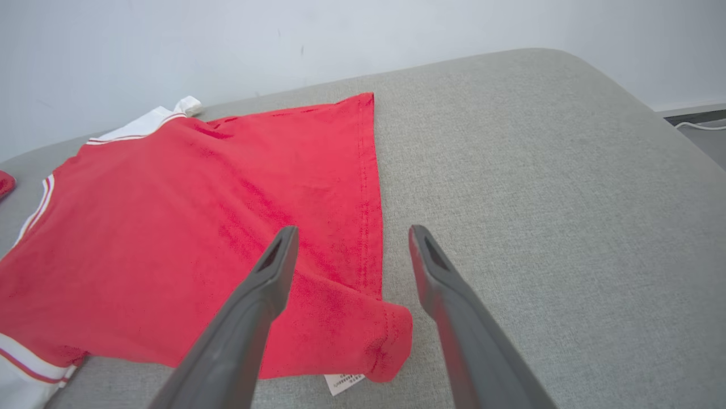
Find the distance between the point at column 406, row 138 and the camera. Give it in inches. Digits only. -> 11.5
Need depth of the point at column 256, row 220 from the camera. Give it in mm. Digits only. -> 243
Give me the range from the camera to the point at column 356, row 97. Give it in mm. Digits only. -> 337
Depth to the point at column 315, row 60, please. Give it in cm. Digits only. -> 54.2
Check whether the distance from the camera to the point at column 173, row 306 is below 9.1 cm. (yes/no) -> No.
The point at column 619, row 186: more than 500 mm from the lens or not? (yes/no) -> No.
